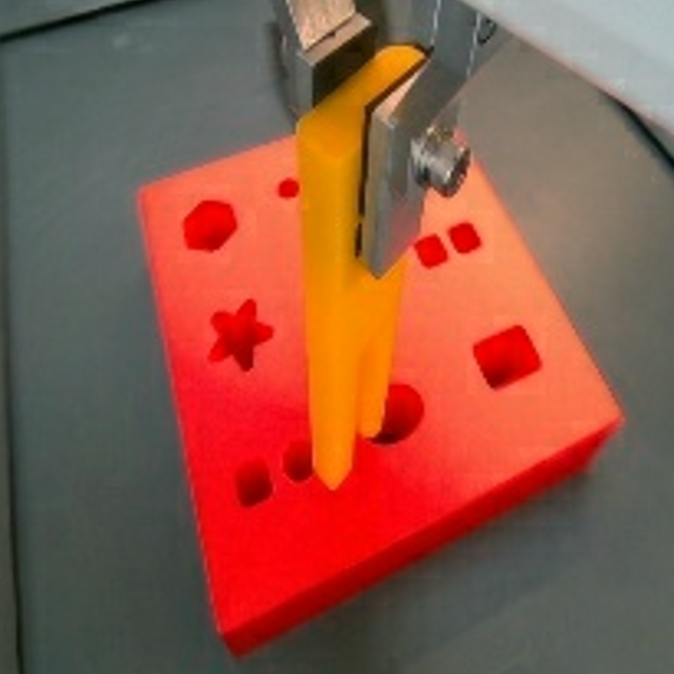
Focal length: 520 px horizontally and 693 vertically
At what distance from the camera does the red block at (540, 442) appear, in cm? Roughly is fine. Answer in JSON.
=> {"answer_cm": 28}
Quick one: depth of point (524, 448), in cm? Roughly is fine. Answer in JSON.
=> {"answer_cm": 28}
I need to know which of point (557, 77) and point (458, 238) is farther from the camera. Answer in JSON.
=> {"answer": "point (557, 77)"}
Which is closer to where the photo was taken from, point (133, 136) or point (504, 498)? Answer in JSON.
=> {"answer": "point (504, 498)"}
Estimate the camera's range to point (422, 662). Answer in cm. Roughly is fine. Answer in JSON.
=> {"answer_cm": 28}
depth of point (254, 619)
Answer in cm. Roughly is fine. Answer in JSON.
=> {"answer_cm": 24}
